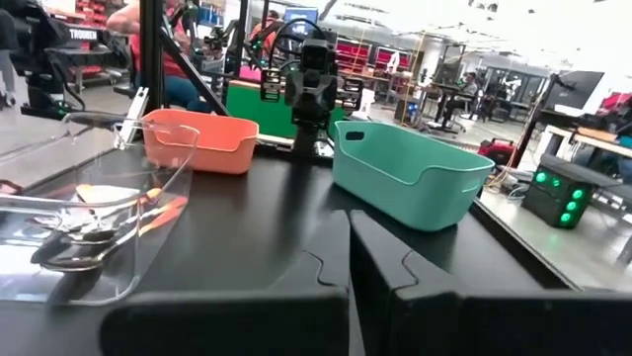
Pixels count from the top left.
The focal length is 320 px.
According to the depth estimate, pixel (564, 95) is 344 centimetres from the camera.
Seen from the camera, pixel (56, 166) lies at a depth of 49 centimetres.
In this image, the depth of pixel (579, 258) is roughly 237 centimetres.
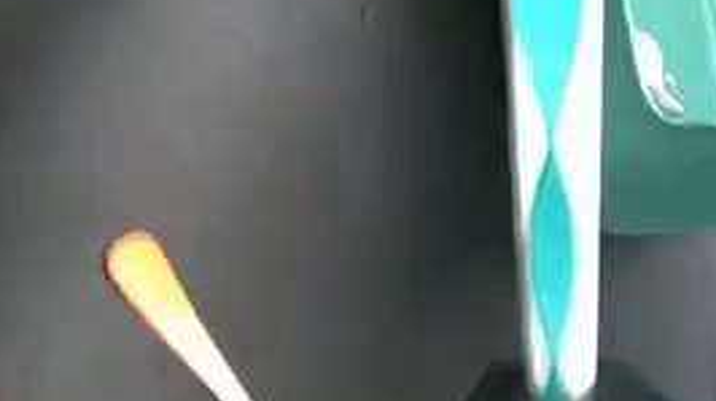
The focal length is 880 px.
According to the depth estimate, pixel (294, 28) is 34 centimetres from the camera.
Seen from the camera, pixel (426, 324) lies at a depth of 34 centimetres.
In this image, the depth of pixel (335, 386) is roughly 32 centimetres.
